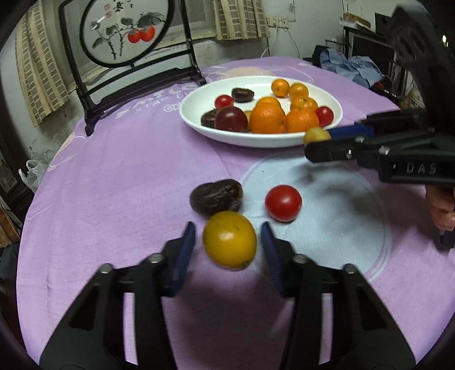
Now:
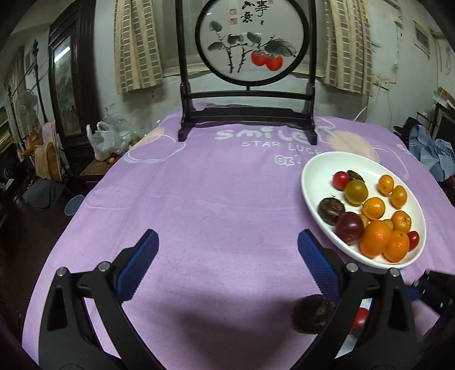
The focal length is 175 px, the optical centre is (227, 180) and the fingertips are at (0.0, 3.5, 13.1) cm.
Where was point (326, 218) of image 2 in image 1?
[208, 124]
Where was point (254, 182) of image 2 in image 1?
[146, 132]
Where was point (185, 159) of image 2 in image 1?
[91, 144]
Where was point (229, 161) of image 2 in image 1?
[126, 127]
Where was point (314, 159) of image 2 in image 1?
[194, 92]
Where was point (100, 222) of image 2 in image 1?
[39, 224]
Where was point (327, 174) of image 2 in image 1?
[211, 99]
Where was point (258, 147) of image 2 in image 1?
[149, 107]
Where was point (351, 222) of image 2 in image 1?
[228, 113]
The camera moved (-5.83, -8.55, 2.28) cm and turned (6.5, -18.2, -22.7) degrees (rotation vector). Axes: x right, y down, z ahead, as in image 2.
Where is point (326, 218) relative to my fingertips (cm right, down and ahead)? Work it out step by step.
Same point in image 1: (208, 124)
Lens distortion: too large to triangulate
Estimated depth ≈ 19.6 cm
Right of the camera ≈ 12.8 cm
Down from the camera ≈ 4.9 cm
From the fingertips = (right, down, depth) - fingertips = (12.8, 4.9, 19.6) - (0.0, 3.5, 13.1) = (12.8, 1.4, 6.5) cm
Between the fingers? no
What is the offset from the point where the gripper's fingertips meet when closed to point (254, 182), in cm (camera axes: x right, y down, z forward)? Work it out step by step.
Same point in image 1: (146, 132)
Lens distortion: too large to triangulate
Estimated depth ≈ 28.9 cm
Right of the camera = (x - centre x) · depth / focal length = (254 - 227) · 28.9 / 175 = 4.5 cm
Down from the camera = (y - centre y) · depth / focal length = (182 - 180) · 28.9 / 175 = 0.3 cm
From the fingertips = (right, down, depth) - fingertips = (4.5, 0.3, 28.9) - (0.0, 3.5, 13.1) = (4.5, -3.2, 15.8) cm
Between the fingers? no
